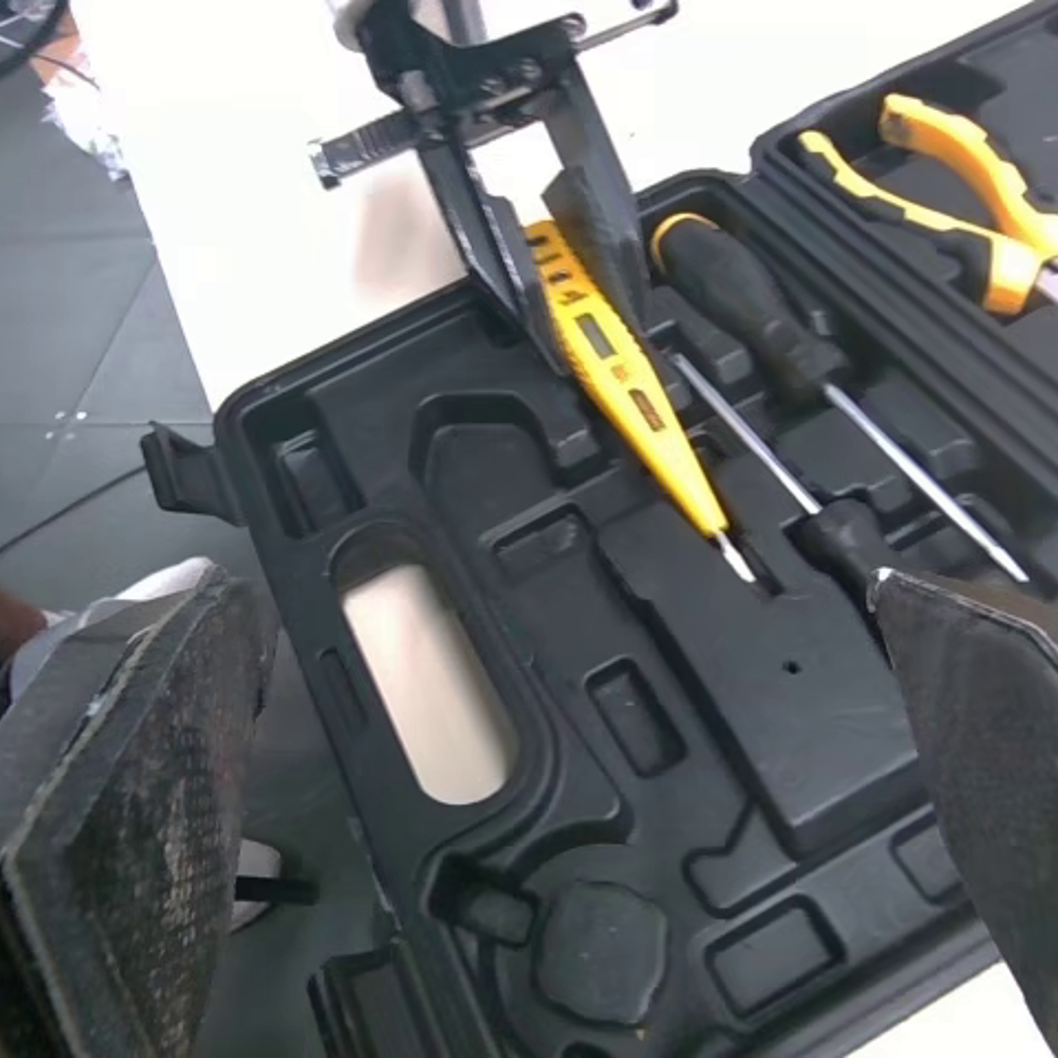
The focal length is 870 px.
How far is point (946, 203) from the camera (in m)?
0.269
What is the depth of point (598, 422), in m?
0.258
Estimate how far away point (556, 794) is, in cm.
20.0
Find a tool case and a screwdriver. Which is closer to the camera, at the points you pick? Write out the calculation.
Tool case: at (706, 869), depth ≈ 19.0 cm
Screwdriver: at (609, 362), depth ≈ 25.3 cm
Comparison: 19.0 < 25.3
Closer to the camera: tool case
